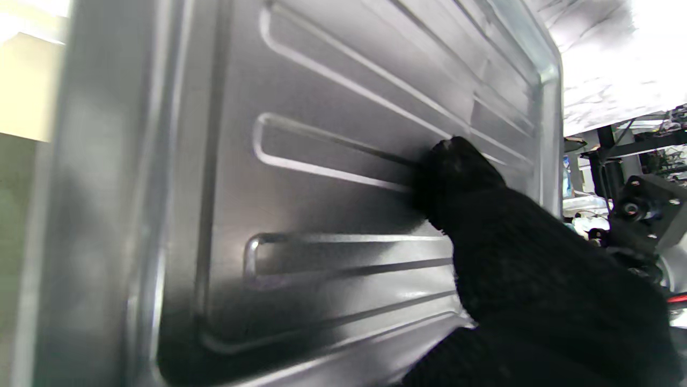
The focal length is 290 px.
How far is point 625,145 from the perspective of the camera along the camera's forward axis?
32.58 inches

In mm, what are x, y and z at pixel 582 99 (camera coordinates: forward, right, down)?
(602, 509, -203)

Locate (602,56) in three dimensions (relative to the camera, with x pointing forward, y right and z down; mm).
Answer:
(466, 428, -227)

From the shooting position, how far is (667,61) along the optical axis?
0.485 metres

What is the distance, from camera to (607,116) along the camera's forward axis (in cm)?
69.8

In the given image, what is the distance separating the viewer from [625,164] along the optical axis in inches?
33.68

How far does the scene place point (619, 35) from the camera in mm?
418

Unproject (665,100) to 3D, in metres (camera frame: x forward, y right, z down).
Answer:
(0.622, 0.713, -0.210)

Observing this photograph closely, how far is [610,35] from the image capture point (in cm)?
41.9

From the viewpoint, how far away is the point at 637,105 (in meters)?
0.643

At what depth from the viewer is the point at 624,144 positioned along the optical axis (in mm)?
831

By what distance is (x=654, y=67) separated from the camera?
0.504 m
